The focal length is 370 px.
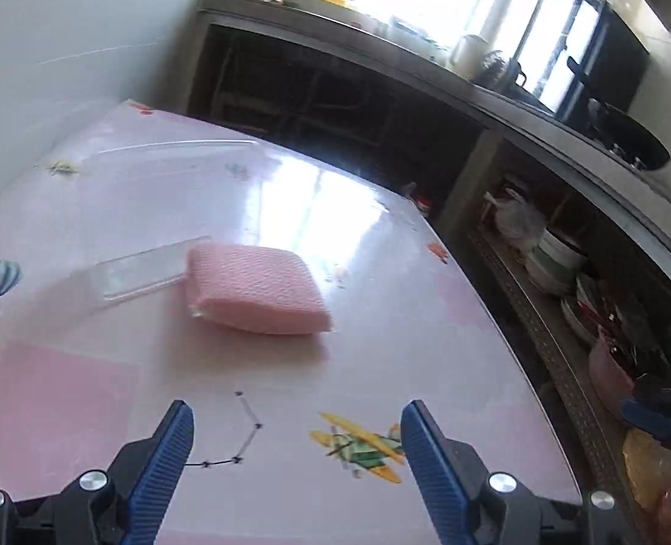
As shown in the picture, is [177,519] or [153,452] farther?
[177,519]

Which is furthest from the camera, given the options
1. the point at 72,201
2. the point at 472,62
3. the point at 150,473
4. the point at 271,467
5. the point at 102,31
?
the point at 472,62

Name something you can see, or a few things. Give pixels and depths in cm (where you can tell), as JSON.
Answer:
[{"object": "pink tissue pack", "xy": [259, 297], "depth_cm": 24.5}, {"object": "metal shelf", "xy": [553, 346], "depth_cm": 71.9}, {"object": "clear plastic strip", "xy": [138, 276]}, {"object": "pink patterned table", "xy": [62, 394], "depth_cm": 15.9}]

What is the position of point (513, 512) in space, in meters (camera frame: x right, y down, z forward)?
(0.040, 0.049, 0.060)

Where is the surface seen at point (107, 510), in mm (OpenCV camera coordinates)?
(-48, 51, 56)

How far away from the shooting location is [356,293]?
13.86 inches

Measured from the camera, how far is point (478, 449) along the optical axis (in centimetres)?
25.0

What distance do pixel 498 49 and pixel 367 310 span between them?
1.701 metres

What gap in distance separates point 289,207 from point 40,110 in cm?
35.8

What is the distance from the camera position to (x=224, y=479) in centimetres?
16.5

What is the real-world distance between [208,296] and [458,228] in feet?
3.548

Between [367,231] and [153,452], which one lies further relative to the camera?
[367,231]

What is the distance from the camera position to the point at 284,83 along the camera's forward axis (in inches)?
56.38

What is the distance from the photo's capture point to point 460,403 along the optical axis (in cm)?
28.5

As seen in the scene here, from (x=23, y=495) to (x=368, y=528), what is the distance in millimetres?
187

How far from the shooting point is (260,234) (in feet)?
1.215

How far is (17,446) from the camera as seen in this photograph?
0.122 metres

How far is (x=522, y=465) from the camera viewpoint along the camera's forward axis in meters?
0.251
